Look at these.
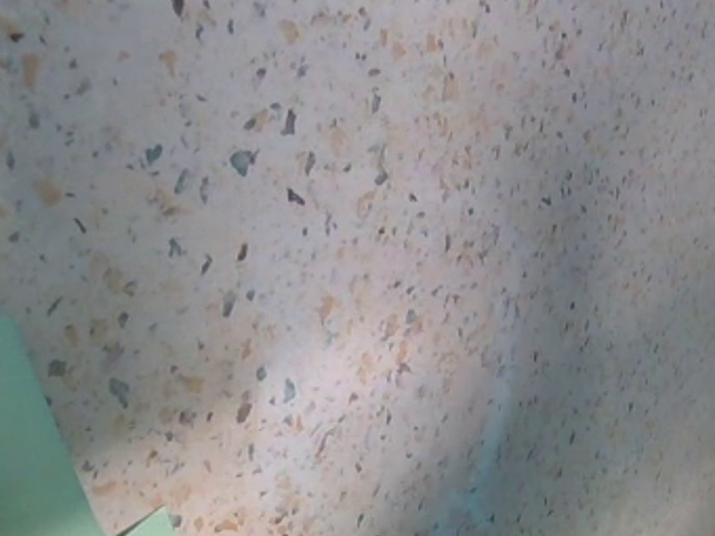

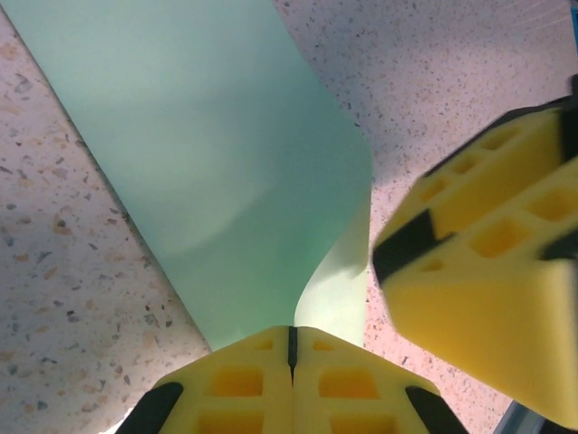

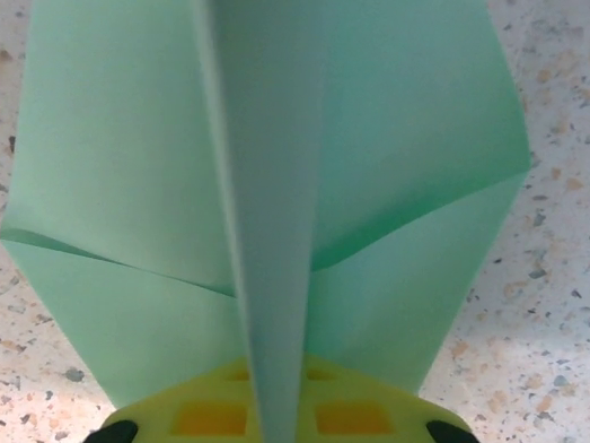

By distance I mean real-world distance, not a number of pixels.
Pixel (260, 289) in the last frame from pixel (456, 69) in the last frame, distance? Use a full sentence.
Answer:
The estimated distance from pixel (456, 69) in the last frame to pixel (260, 289) in the last frame is 2.1 inches.
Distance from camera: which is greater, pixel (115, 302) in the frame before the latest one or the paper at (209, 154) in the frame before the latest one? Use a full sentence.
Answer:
Of pixel (115, 302) in the frame before the latest one and the paper at (209, 154) in the frame before the latest one, the one with the larger depth is the paper at (209, 154) in the frame before the latest one.
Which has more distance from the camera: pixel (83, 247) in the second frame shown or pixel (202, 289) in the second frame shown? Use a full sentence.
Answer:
Given pixel (202, 289) in the second frame shown and pixel (83, 247) in the second frame shown, the farther one from the lens is pixel (202, 289) in the second frame shown.
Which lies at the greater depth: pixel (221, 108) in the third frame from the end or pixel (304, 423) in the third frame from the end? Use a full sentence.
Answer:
Of pixel (221, 108) in the third frame from the end and pixel (304, 423) in the third frame from the end, the one sitting further away is pixel (304, 423) in the third frame from the end.
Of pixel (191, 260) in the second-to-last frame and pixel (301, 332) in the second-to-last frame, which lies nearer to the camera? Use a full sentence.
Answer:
Of pixel (191, 260) in the second-to-last frame and pixel (301, 332) in the second-to-last frame, nearest the camera position is pixel (301, 332) in the second-to-last frame.
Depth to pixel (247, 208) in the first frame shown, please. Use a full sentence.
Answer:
The image puts pixel (247, 208) in the first frame shown at a depth of 4.2 inches.
